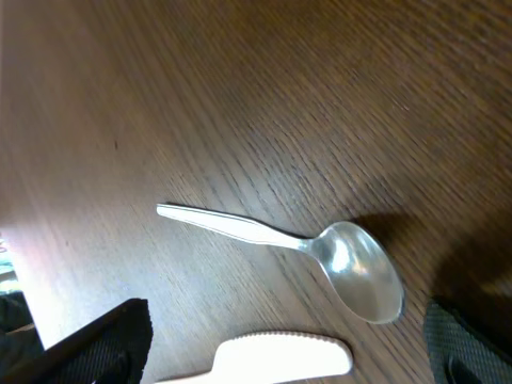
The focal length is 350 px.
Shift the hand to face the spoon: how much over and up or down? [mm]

right: 19 millimetres / up: 9 millimetres

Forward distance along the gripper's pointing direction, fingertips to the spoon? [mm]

15 millimetres

